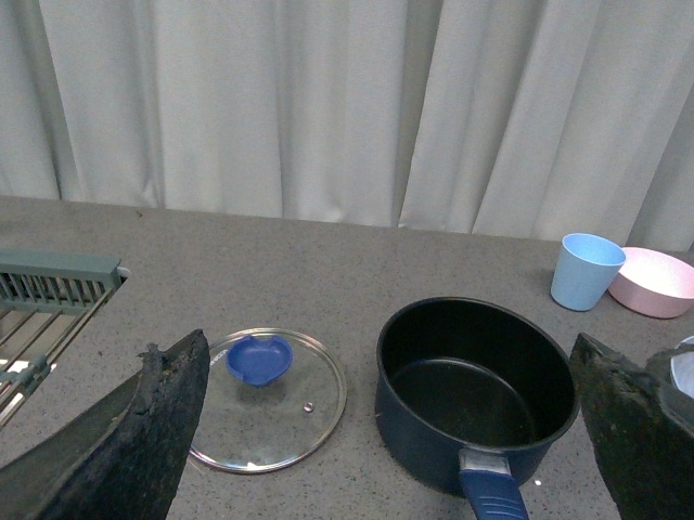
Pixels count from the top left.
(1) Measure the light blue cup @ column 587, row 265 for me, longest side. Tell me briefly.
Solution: About 4.1 inches, I think.
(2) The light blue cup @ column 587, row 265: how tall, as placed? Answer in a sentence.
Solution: I'd say 3.2 inches.
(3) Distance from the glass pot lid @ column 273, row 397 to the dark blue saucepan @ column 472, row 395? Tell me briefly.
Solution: Roughly 7.8 inches in a straight line.
